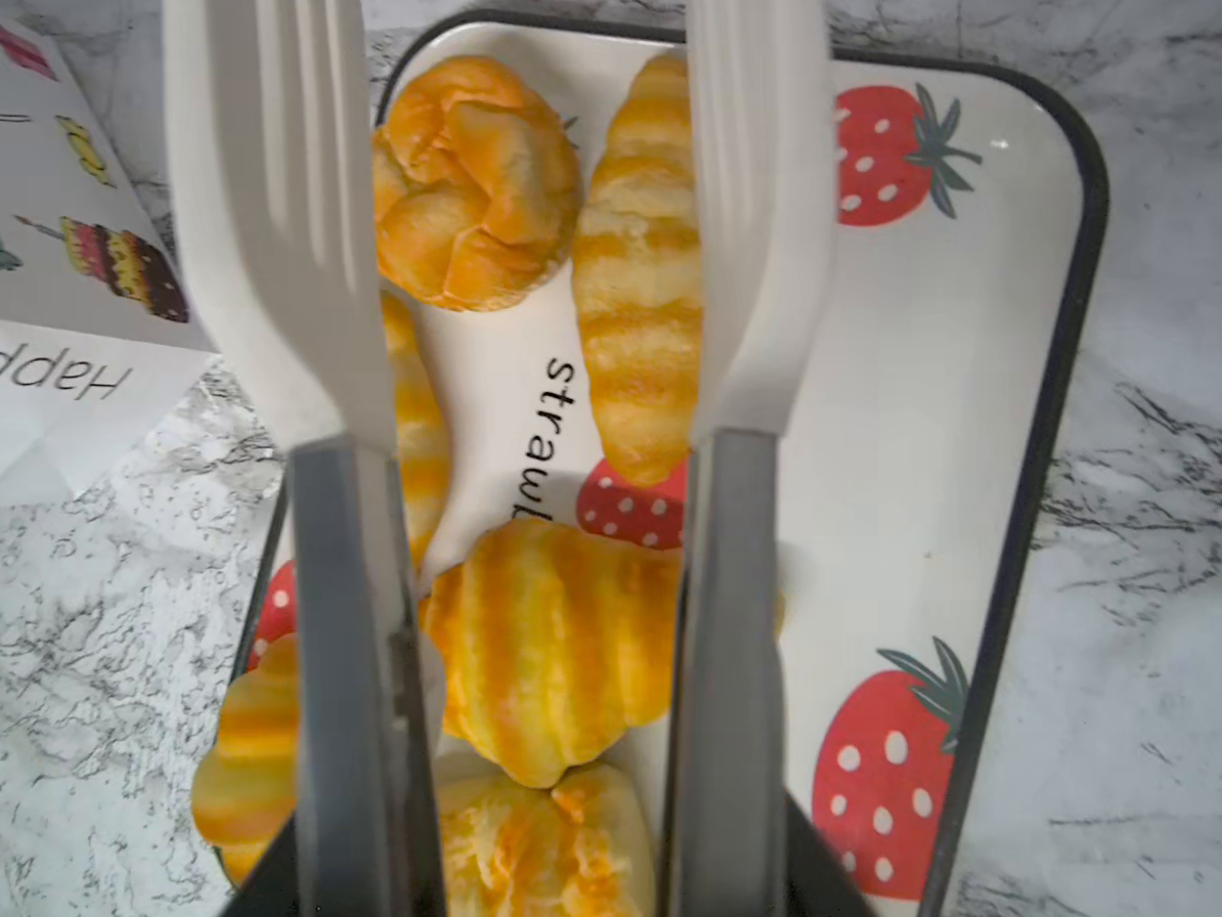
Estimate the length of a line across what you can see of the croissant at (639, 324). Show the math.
True size ≈ 12.8 cm
Edges: (627, 99), (648, 485)
Size in the image = √((648 − 627)² + (485 − 99)²) = 387 px
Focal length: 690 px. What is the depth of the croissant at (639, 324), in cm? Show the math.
Depth = focal length × true size ÷ size in the image = 690 × 12.8 ÷ 387 = 22.8 cm
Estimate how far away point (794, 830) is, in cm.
6.8
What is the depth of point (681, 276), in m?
0.219
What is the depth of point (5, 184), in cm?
26.7
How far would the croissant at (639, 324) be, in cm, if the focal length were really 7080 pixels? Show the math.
Depth = focal length × true size ÷ size in the image = 7080 × 12.8 ÷ 387 = 234.2 cm
